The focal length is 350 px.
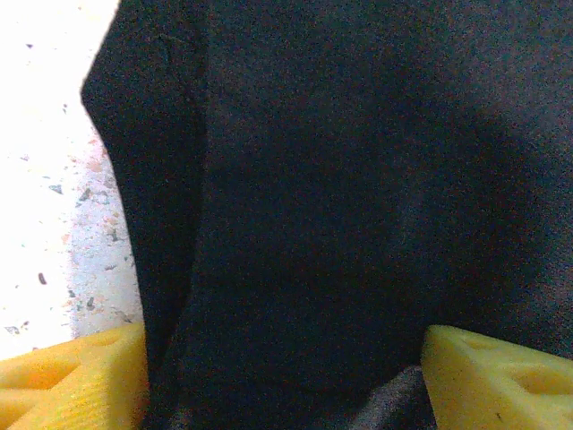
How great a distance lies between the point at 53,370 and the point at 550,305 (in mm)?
118

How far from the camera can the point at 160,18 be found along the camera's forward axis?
0.08m

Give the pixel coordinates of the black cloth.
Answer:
(340, 197)

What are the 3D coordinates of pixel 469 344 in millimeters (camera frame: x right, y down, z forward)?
(41, 29, 78)

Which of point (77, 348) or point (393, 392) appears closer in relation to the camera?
point (77, 348)

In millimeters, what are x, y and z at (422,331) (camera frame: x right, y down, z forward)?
(36, 31, 92)

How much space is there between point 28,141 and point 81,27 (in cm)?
2.9

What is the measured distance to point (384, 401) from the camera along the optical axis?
95 mm

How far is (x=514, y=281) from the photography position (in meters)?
0.09

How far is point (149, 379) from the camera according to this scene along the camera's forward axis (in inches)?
3.46

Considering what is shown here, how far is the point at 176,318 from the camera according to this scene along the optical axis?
8.7 cm

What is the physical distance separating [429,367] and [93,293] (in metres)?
0.09

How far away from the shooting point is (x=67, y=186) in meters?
0.08

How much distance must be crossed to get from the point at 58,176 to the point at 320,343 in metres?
0.07

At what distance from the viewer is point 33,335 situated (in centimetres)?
8.8

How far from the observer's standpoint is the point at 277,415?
0.09m
